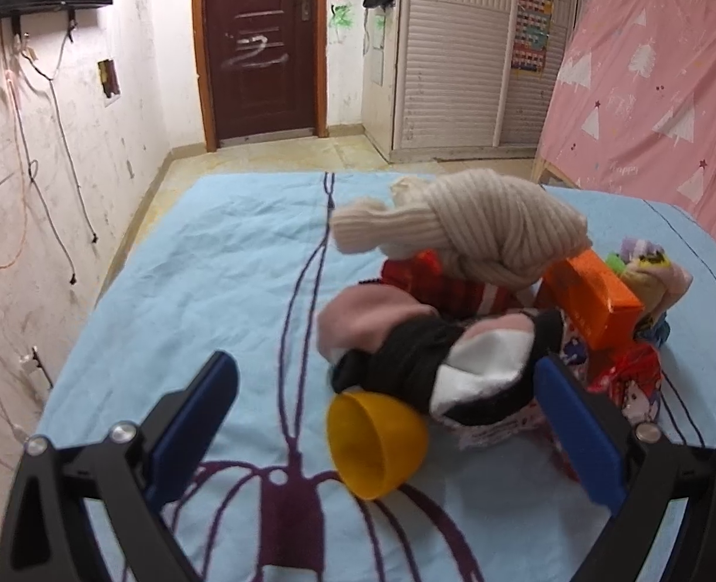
### Tell me the distance from the viewpoint to the spot at x=103, y=77. In inches, please. Just the number.
43.8

### which one is more distant the spot at x=677, y=361 or the spot at x=360, y=342
spot at x=677, y=361

### Camera distance of the spot at x=256, y=410? In inches, please. Just the number.
6.2

### how far away is the spot at x=659, y=261 from the camera in this shot
In inches, please. Just the number.
5.3

### Estimate depth: the spot at x=607, y=111. In inches, please. Just the number.
47.2

### How far back from the lens is the spot at x=92, y=303? In inches, please. Just the number.
42.4

### Give me the direct distance from the spot at x=103, y=77 to the spot at x=659, y=261. In inches, please. Just the number.
74.3

